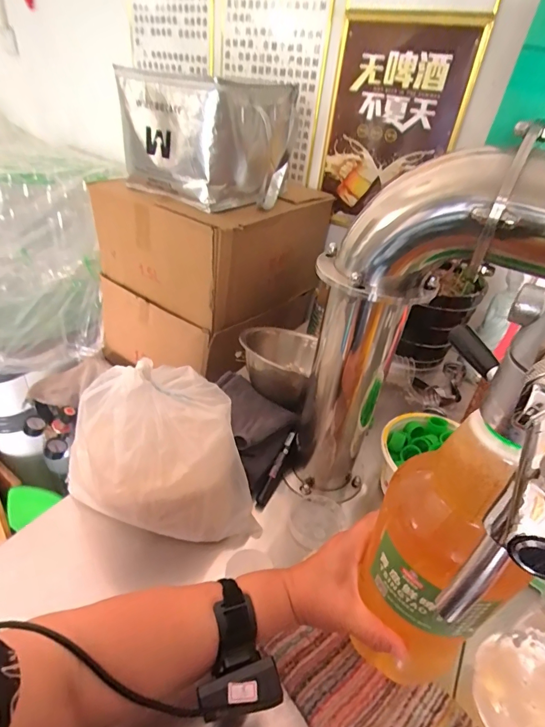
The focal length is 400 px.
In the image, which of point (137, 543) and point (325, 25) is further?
point (325, 25)

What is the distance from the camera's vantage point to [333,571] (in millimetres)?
390

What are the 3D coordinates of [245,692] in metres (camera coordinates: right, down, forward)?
(-0.023, 0.279, 0.337)

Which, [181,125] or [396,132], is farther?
[396,132]

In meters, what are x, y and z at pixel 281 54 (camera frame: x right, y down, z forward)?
(0.024, -0.803, 1.035)

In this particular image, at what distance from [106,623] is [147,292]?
0.914 m

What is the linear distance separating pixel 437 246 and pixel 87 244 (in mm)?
1079

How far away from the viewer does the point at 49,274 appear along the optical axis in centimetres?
128.9

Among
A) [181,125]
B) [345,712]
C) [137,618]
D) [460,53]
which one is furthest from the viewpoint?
[460,53]

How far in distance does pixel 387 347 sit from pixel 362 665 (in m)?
0.362

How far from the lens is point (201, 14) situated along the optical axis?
105.6 centimetres

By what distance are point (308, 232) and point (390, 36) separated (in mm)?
469

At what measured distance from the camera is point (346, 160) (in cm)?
111.4

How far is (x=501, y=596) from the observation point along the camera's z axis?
0.277 meters

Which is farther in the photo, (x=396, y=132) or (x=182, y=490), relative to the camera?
(x=396, y=132)

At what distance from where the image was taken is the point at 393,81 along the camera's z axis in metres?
0.966

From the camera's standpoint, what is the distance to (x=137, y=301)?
3.531ft

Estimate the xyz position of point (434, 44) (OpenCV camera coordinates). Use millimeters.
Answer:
(368, -721, 900)

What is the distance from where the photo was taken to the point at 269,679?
0.345 m

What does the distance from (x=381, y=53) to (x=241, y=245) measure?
1.923 ft

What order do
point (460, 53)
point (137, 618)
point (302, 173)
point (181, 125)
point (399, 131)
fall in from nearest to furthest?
point (137, 618), point (181, 125), point (460, 53), point (399, 131), point (302, 173)

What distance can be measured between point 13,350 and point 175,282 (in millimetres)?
547

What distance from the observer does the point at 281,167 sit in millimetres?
943
